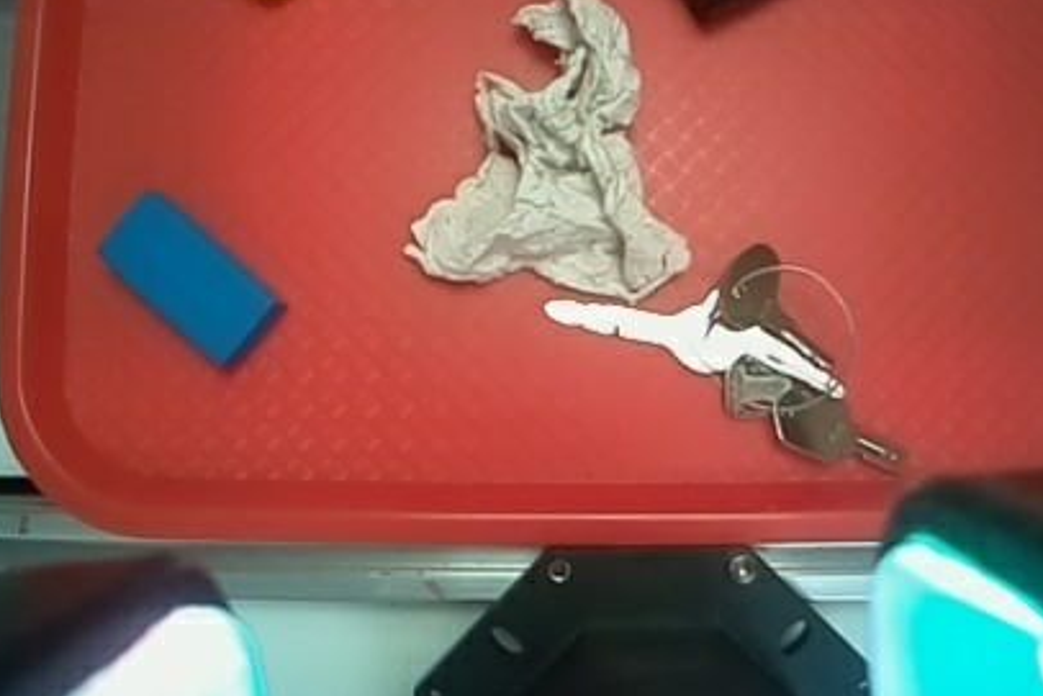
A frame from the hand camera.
Looking at the image, the tissue at x=551, y=155 is positioned relative to the blue block at x=186, y=278 in this vertical direction: up.
In this photo, the way the blue block at x=186, y=278 must go, left or right, to reach the tissue at x=551, y=155 is right.
